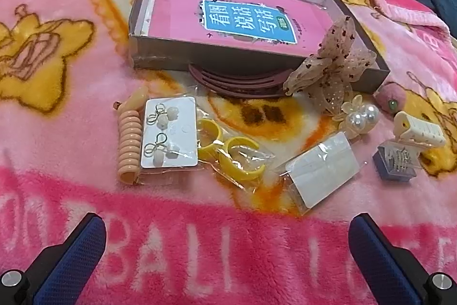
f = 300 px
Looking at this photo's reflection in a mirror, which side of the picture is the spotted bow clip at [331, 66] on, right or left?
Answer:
Left.
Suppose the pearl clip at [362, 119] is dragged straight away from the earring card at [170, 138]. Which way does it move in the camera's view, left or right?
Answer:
Right.
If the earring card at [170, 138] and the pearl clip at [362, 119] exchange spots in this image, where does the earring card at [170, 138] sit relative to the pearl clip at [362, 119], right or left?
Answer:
Right.
